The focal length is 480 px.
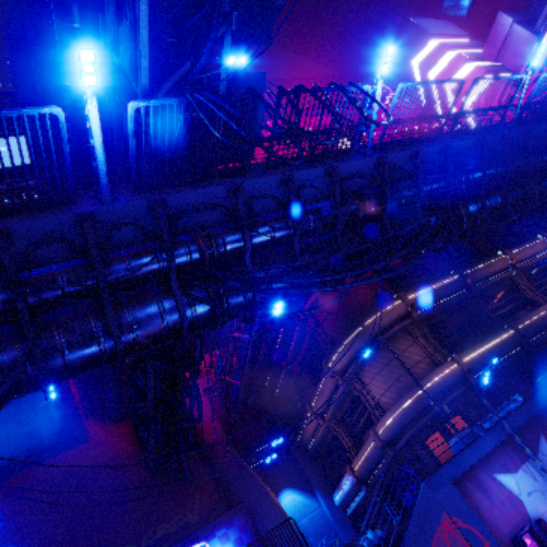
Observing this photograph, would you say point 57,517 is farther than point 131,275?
Yes

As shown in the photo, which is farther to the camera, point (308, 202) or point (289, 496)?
point (289, 496)

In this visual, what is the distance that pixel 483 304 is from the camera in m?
29.4

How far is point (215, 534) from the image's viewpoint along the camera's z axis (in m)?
25.0

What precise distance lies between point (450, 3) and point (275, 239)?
5294 centimetres

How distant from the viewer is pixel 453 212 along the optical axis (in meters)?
16.4

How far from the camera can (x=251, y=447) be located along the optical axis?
3499 centimetres

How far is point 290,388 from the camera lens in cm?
3636

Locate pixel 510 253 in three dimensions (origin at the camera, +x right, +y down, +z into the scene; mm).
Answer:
(16491, -1399, 31152)

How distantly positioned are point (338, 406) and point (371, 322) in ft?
22.9

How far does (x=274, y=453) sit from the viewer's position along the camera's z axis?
3488cm

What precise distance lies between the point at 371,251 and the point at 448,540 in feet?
28.2

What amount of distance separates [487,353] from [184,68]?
21.5 m

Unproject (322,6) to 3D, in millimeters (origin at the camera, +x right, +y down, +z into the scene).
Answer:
(6577, -34845, 60707)

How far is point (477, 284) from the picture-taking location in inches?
1153

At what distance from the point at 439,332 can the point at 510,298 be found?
683cm

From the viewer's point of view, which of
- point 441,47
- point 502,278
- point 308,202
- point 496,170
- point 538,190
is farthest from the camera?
point 441,47

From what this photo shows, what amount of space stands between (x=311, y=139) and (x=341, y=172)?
451 cm

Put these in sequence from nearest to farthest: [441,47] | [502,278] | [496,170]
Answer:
[496,170] → [502,278] → [441,47]

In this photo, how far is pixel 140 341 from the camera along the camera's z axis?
39.7 feet

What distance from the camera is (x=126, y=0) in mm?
11123

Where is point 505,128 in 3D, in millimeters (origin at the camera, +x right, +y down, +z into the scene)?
(9155, -5715, 17431)

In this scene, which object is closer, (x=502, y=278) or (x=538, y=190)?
(x=538, y=190)
